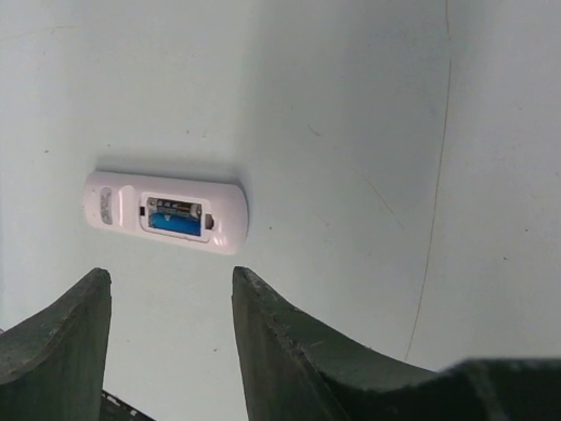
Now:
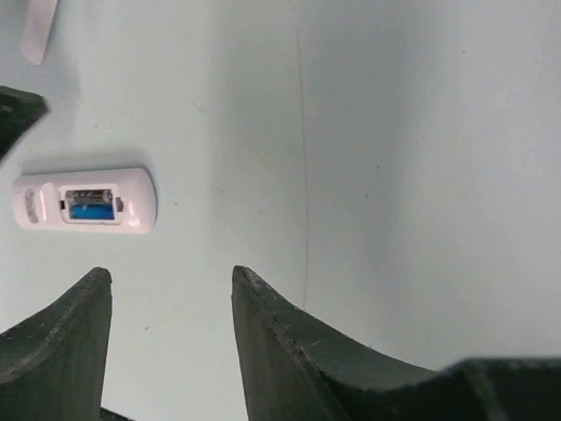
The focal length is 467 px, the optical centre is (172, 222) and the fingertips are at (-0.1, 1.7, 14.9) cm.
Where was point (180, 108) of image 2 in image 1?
[292, 128]
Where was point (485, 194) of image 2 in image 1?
out of view
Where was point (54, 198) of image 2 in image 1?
[134, 203]
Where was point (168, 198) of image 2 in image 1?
[262, 221]
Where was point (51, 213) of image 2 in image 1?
[128, 218]
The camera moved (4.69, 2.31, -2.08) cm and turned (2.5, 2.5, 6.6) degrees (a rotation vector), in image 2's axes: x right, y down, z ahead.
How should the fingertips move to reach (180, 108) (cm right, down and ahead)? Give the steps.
In image 1: (292, 128)
Lens distortion: small
With the camera's turn undone = (292, 128) rotated by (-2.5, -2.5, -6.6) degrees = (259, 138)
Disparity in x = 259 - 180 = 79 px
Pixels from centre = 259 - 172 = 87 px
Depth = (focal length · move right - pixels from centre · move ahead) / disparity = (467 · 4.69 - 87 · (-2.08)) / 79 = (2190.23 - (-180.96)) / 79 = 2371.19 / 79 = 30.0 cm
Right of the camera = (x - centre x) · depth / focal length = (180 - 172) · 30.0 / 467 = 0.5 cm
Down from the camera = (y - centre y) · depth / focal length = (108 - 222) · 30.0 / 467 = -7.3 cm
From the fingertips = (right, down, depth) - fingertips = (0.5, -7.3, 30.0) - (-0.1, 1.7, 14.9) = (0.6, -9.0, 15.1) cm
Is that point where the fingertips would close? no
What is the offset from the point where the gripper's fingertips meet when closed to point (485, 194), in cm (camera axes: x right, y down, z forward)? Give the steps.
In image 1: out of view, so can't triangulate
Estimated depth ≈ 21.3 cm
Right of the camera = (x - centre x) · depth / focal length = (485 - 172) · 21.3 / 467 = 14.3 cm
Down from the camera = (y - centre y) · depth / focal length = (194 - 222) · 21.3 / 467 = -1.3 cm
From the fingertips = (right, down, depth) - fingertips = (14.3, -1.3, 21.3) - (-0.1, 1.7, 14.9) = (14.4, -3.0, 6.4) cm
Is that point where the fingertips would close? no
